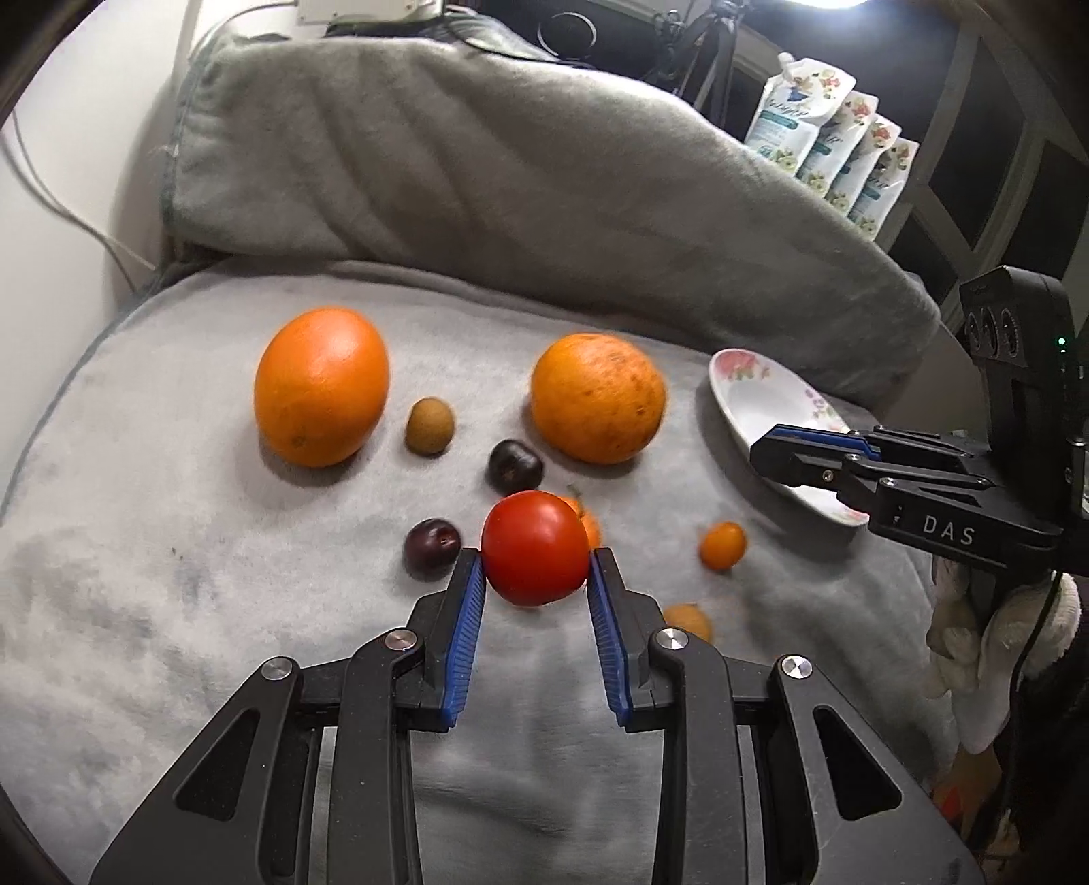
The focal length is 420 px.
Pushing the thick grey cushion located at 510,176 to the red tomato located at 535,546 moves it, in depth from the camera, closer
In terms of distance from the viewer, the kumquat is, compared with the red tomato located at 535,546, farther.
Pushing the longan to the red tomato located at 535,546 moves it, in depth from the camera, closer
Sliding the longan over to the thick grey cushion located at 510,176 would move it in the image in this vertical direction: up.
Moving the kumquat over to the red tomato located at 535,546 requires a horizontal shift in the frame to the left.
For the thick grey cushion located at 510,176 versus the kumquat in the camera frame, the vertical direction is up.
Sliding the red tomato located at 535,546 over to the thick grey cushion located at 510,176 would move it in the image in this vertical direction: up.
